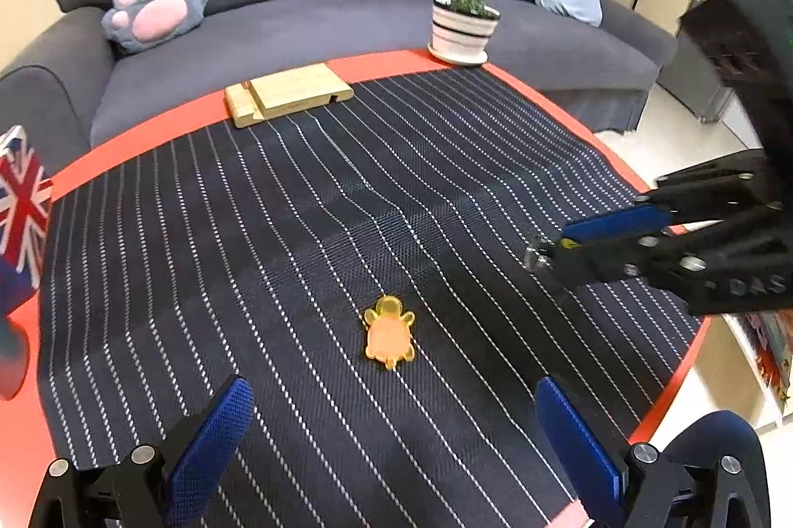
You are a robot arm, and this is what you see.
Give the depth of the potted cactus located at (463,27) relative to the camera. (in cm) 36.0 centimetres.
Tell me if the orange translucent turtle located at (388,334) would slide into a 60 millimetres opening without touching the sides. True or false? True.
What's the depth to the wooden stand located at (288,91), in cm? 31.1 centimetres.
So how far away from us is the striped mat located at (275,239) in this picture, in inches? 8.8 inches.
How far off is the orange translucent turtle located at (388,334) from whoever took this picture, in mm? 192 millimetres.
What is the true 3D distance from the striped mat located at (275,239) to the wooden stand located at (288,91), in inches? 7.5 inches.
